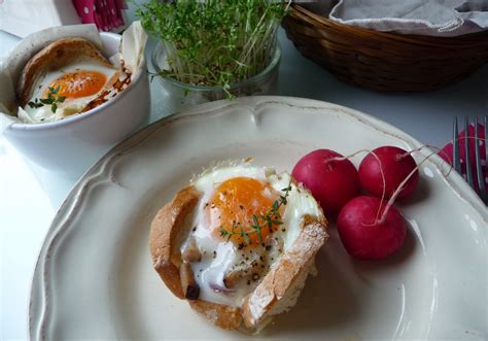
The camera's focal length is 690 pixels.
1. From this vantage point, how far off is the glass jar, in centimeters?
Maybe 41.4 cm.
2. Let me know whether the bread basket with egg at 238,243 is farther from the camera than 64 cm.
no
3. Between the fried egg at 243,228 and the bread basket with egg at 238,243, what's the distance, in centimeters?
roughly 0.8 cm
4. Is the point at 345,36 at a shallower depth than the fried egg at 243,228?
no
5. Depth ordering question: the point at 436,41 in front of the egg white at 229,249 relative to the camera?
no
